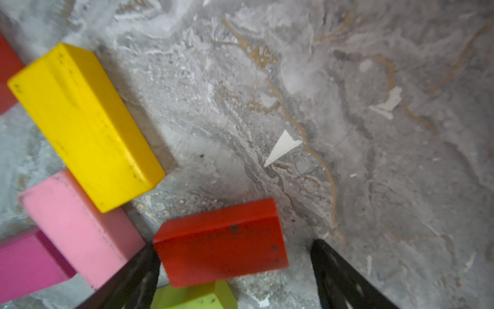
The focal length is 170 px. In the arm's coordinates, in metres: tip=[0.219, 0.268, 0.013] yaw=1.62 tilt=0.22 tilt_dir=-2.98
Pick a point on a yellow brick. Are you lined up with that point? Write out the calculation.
Yellow brick: pixel (83, 125)
Where the gripper would land: (238, 251)
Error right in the image ~ -0.062 m
Error up in the image ~ 0.065 m
Image right, in the arm's axes = (cos(yaw), sin(yaw)) = (cos(1.62), sin(1.62)) = (-0.049, 0.999)
Image up, in the arm's axes = (-sin(yaw), cos(yaw)) = (-0.999, -0.049)
Move = error right * image right + error up * image up = -0.062 * (-0.049, 0.999) + 0.065 * (-0.999, -0.049) = (-0.062, -0.065) m
Target = tip + move = (0.219, 0.268) + (-0.062, -0.065) = (0.157, 0.203) m
Distance to move = sqrt((-0.062)**2 + (-0.065)**2) = 0.090 m
Lined up (within 0.02 m)? 0.090 >= 0.02, so no
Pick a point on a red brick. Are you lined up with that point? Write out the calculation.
Red brick: pixel (221, 241)
Where the gripper would land: (238, 251)
Error right in the image ~ -0.008 m
Error up in the image ~ 0.016 m
Image right, in the arm's axes = (cos(yaw), sin(yaw)) = (cos(1.62), sin(1.62)) = (-0.049, 0.999)
Image up, in the arm's axes = (-sin(yaw), cos(yaw)) = (-0.999, -0.049)
Move = error right * image right + error up * image up = -0.008 * (-0.049, 0.999) + 0.016 * (-0.999, -0.049) = (-0.016, -0.009) m
Target = tip + move = (0.219, 0.268) + (-0.016, -0.009) = (0.203, 0.259) m
Distance to move = sqrt((-0.016)**2 + (-0.009)**2) = 0.018 m
Lined up (within 0.02 m)? 0.018 < 0.02, so yes
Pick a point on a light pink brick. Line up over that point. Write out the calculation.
Light pink brick: pixel (77, 230)
Where the gripper would land: (238, 251)
Error right in the image ~ -0.075 m
Error up in the image ~ 0.019 m
Image right, in the arm's axes = (cos(yaw), sin(yaw)) = (cos(1.62), sin(1.62)) = (-0.049, 0.999)
Image up, in the arm's axes = (-sin(yaw), cos(yaw)) = (-0.999, -0.049)
Move = error right * image right + error up * image up = -0.075 * (-0.049, 0.999) + 0.019 * (-0.999, -0.049) = (-0.015, -0.076) m
Target = tip + move = (0.219, 0.268) + (-0.015, -0.076) = (0.204, 0.192) m
Distance to move = sqrt((-0.015)**2 + (-0.076)**2) = 0.077 m
Lined up already (within 0.02 m)? 0.077 >= 0.02, so no
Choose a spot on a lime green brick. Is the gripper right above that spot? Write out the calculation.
Lime green brick: pixel (192, 297)
Where the gripper would land: (238, 251)
Error right in the image ~ -0.024 m
Error up in the image ~ -0.019 m
Image right, in the arm's axes = (cos(yaw), sin(yaw)) = (cos(1.62), sin(1.62)) = (-0.049, 0.999)
Image up, in the arm's axes = (-sin(yaw), cos(yaw)) = (-0.999, -0.049)
Move = error right * image right + error up * image up = -0.024 * (-0.049, 0.999) + (-0.019) * (-0.999, -0.049) = (0.020, -0.023) m
Target = tip + move = (0.219, 0.268) + (0.020, -0.023) = (0.239, 0.245) m
Distance to move = sqrt(0.020**2 + (-0.023)**2) = 0.030 m
Lined up (within 0.02 m)? 0.030 >= 0.02, so no
